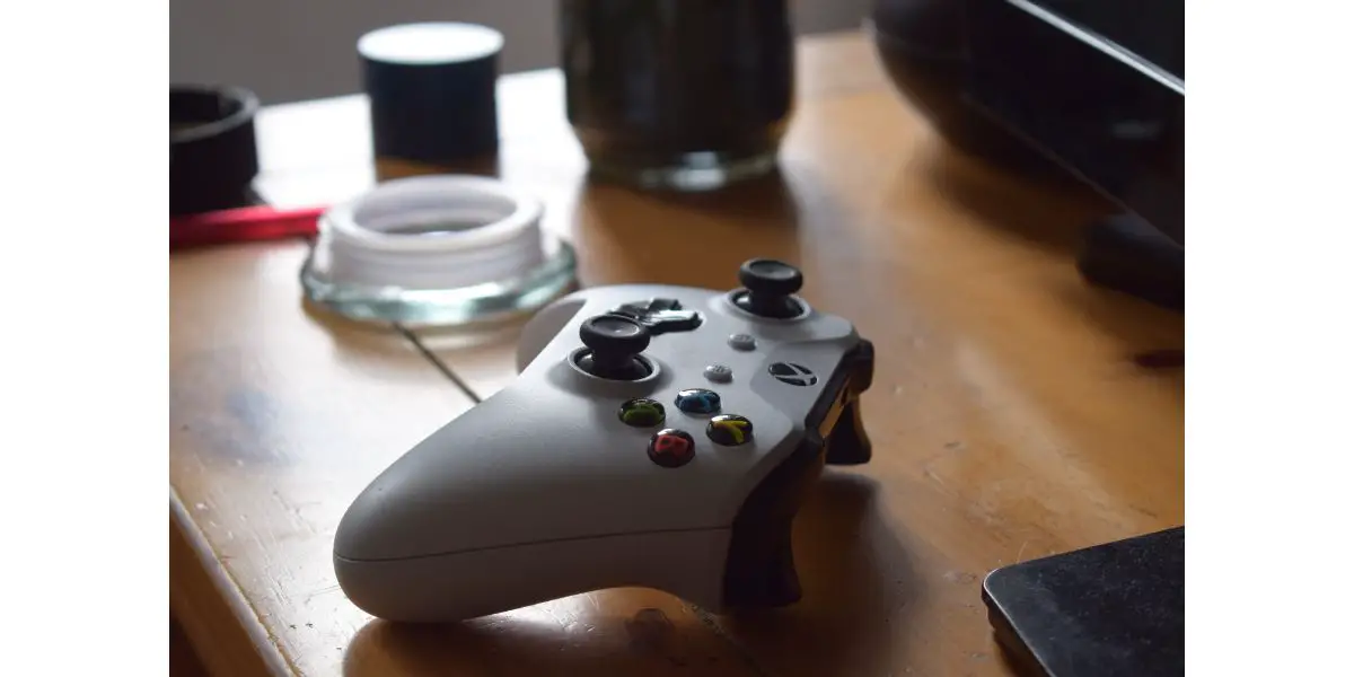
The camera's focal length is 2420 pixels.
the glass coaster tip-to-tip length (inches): 3
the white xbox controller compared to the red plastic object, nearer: white xbox controller
